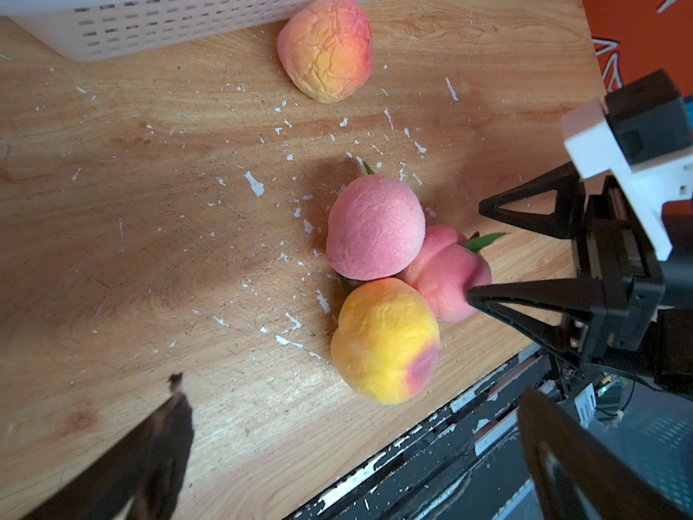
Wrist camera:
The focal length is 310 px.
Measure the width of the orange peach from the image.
Looks like 7.1 centimeters.
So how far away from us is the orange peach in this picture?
Around 22.0 centimeters.
